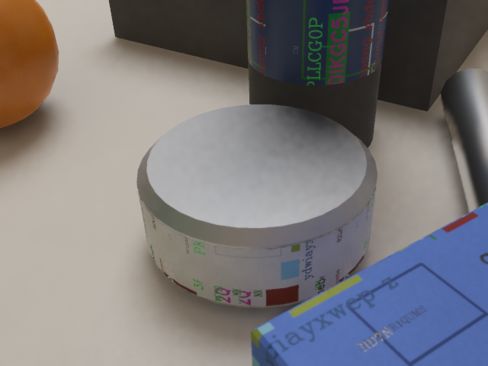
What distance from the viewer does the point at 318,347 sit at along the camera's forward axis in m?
0.09

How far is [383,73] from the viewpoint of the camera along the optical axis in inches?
11.59

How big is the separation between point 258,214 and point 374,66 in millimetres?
101

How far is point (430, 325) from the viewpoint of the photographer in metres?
0.09

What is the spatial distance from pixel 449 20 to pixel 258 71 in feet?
0.33

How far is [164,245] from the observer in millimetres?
188

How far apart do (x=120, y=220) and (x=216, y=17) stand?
0.15m

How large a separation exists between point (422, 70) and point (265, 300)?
0.16 metres

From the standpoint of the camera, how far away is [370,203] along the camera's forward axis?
189 mm

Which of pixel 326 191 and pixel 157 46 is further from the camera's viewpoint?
pixel 157 46

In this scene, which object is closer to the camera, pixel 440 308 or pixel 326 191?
pixel 440 308

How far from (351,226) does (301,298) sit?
0.03 m

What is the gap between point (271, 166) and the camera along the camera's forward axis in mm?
197

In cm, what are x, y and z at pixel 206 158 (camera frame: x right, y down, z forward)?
(-1.3, -0.8, 20.2)

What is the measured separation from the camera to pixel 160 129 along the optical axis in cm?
28.8

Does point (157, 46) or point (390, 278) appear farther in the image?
point (157, 46)

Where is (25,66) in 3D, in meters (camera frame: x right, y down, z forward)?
(-0.100, -0.053, 0.262)

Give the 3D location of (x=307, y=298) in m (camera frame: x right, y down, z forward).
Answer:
(0.021, 0.038, 0.188)

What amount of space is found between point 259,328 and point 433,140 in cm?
20.2

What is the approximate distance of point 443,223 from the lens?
0.22 m

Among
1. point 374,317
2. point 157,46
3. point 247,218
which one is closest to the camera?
point 374,317

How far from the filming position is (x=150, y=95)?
1.043ft

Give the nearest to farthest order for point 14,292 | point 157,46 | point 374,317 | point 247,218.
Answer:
point 374,317
point 247,218
point 14,292
point 157,46
